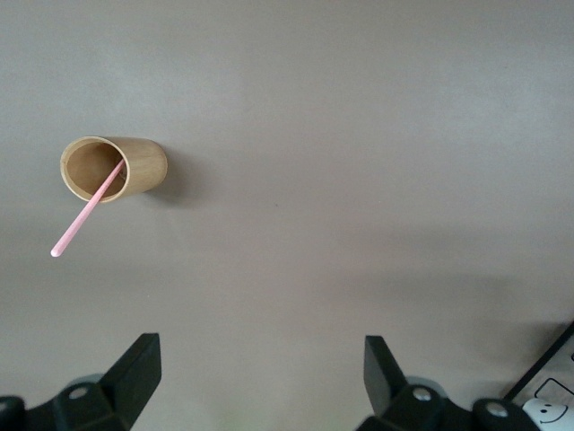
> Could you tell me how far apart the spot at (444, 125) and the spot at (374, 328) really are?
33.9 cm.
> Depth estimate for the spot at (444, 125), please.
50.9 cm.
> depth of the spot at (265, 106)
50.8 cm.
